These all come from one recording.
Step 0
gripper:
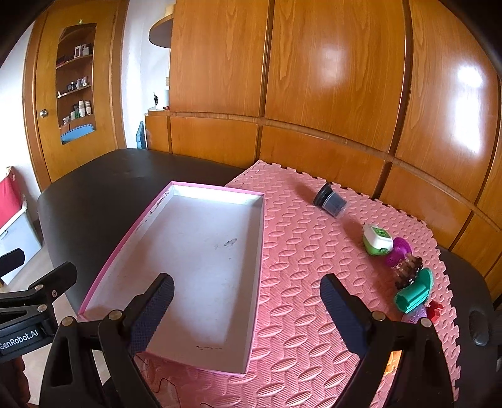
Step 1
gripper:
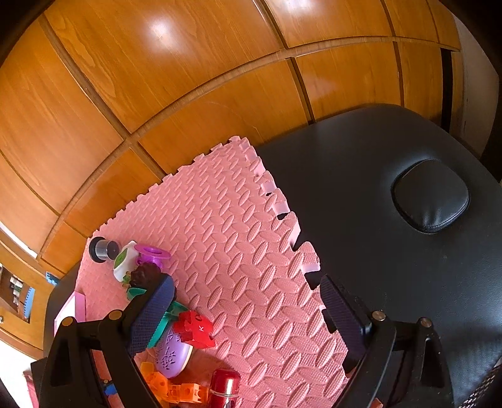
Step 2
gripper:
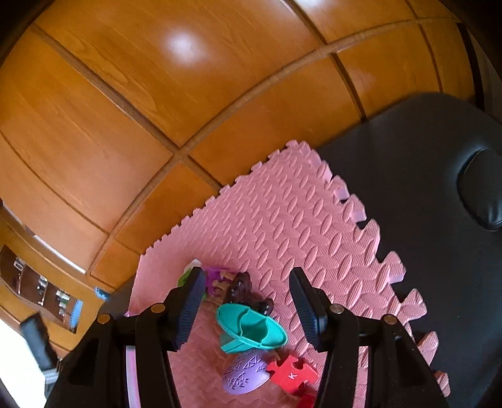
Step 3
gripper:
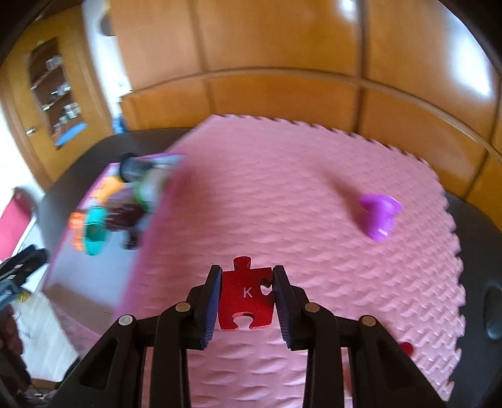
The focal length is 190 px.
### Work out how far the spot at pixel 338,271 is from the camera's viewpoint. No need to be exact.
It's 181 mm away.

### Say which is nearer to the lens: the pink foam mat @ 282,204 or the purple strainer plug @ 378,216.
The purple strainer plug, it seems.

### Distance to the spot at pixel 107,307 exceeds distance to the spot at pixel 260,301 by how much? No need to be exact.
60 mm farther.

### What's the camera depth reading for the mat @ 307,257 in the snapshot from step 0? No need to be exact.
It's about 285 mm away.

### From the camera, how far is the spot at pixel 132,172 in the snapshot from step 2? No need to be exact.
It's roughly 387 mm from the lens.

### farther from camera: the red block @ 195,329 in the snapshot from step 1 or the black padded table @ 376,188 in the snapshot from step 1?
The black padded table, by depth.

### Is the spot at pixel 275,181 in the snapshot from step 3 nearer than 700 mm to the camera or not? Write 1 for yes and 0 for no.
1

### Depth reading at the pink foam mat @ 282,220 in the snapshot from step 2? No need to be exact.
I'd say 273 mm.

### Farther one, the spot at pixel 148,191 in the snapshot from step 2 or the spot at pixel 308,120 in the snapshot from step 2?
The more distant is the spot at pixel 148,191 in the snapshot from step 2.

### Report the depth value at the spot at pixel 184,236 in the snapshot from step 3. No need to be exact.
It's 228 mm away.

